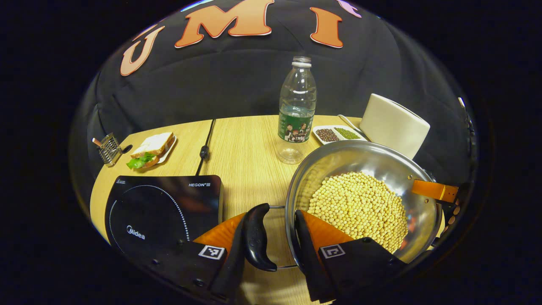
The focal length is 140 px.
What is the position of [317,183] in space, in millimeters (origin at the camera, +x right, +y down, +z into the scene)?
(77, 55, 203)

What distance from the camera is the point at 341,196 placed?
18.8cm

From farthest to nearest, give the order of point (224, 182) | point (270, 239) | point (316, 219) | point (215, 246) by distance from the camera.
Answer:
point (224, 182) → point (270, 239) → point (316, 219) → point (215, 246)

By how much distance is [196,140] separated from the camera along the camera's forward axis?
0.336 meters

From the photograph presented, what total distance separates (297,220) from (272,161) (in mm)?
174

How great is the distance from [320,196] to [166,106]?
617mm

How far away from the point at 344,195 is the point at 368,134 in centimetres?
26.7

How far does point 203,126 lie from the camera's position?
40.5 cm

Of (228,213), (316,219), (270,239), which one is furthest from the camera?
(228,213)

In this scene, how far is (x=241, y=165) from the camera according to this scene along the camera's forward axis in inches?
10.46

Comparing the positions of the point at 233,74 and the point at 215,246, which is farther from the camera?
the point at 233,74

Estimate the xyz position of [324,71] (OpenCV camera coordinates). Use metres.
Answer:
(0.195, -0.334, 0.374)

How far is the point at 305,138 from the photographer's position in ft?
0.749

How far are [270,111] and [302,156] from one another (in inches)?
12.29

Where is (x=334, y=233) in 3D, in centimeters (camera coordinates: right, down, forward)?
(5.1, 7.2, 8.1)

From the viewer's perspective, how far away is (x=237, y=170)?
0.255 metres

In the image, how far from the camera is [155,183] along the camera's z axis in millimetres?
147

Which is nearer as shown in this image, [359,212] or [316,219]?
[316,219]

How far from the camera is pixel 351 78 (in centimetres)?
39.0

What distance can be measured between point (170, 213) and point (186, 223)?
2.8 centimetres

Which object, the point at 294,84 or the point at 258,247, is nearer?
the point at 258,247

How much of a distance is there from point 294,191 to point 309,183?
60 millimetres

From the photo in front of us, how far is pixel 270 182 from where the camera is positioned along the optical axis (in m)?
0.234
